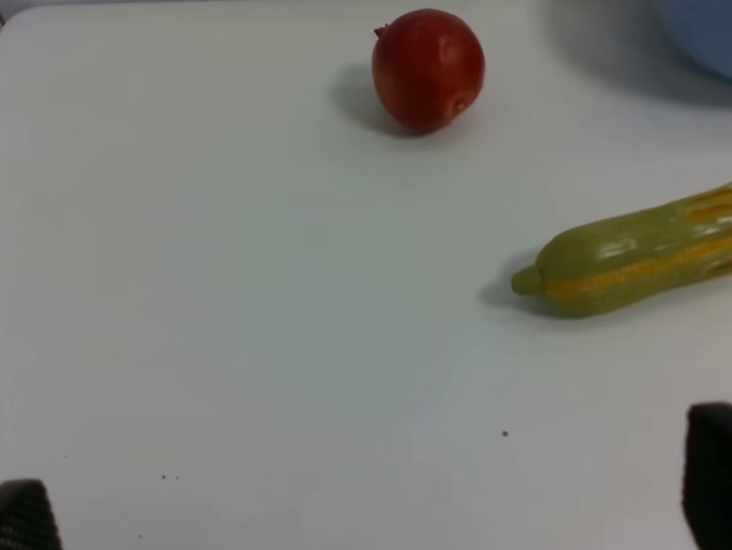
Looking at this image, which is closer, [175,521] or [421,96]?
[175,521]

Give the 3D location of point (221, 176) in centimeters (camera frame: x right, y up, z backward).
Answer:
(-8.8, 6.0, -46.6)

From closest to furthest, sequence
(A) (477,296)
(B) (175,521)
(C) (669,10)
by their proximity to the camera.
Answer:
(B) (175,521), (A) (477,296), (C) (669,10)

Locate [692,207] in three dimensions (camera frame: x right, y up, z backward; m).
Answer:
(0.159, 0.033, -0.374)

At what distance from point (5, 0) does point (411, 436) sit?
19.77 inches

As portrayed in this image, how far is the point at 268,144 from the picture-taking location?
1.592 ft

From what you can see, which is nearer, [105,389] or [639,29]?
[105,389]

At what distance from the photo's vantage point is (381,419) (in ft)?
1.161

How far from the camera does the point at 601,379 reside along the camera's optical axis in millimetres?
364

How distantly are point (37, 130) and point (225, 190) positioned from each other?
0.469 feet

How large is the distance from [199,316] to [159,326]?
0.021 m

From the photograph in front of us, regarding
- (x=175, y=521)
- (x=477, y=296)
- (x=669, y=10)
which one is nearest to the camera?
(x=175, y=521)

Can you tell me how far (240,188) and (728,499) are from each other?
381mm

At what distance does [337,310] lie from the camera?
15.59 inches

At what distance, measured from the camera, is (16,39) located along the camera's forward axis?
1.886ft

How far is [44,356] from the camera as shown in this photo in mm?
383

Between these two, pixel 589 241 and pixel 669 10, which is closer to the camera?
pixel 589 241

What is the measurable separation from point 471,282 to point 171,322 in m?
0.157

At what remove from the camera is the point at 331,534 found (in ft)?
1.050

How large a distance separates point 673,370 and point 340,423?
16.0cm

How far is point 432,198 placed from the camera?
449 mm

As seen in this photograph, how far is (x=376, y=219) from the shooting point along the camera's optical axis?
0.438 m

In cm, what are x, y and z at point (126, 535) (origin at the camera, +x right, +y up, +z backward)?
(-9.9, -10.8, -32.3)
